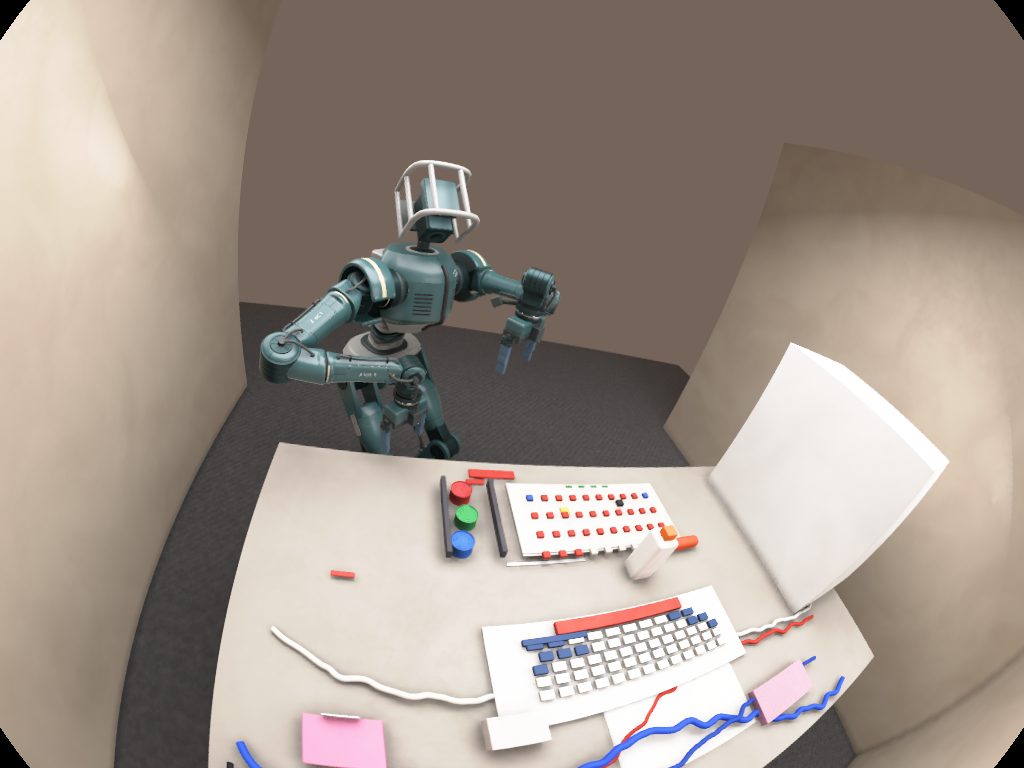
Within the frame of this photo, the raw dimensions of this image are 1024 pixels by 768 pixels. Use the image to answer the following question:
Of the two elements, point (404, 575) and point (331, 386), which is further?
point (331, 386)

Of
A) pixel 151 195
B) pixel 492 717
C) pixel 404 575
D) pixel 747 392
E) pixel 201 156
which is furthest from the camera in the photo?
pixel 747 392

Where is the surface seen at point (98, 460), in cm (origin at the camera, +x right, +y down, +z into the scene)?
(-135.1, 25.0, 64.6)

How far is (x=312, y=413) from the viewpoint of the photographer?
2.026m

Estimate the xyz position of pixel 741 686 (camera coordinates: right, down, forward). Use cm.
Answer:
(53.1, 70.0, 53.8)

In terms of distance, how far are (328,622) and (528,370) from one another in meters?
2.773

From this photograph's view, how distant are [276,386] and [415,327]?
1.636m

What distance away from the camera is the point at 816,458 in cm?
79.1

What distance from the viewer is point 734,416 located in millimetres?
2237

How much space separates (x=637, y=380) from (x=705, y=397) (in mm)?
1134

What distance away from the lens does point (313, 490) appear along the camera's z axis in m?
0.773

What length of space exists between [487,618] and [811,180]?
110.45 inches

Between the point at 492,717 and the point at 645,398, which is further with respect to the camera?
the point at 645,398

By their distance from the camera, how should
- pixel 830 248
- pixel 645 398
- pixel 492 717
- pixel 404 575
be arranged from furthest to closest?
1. pixel 645 398
2. pixel 830 248
3. pixel 404 575
4. pixel 492 717

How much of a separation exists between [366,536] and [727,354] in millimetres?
2537

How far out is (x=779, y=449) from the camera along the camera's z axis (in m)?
0.926

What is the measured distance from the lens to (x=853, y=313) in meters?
1.395

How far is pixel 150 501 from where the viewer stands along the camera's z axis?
3.098ft

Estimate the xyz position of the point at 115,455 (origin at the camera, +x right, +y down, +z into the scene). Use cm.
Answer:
(-138.1, 24.9, 74.3)

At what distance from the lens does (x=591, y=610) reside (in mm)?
697

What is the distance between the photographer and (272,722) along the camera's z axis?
0.328 meters

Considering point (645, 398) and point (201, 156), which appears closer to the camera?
point (201, 156)

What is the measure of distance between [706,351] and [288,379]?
8.947 ft
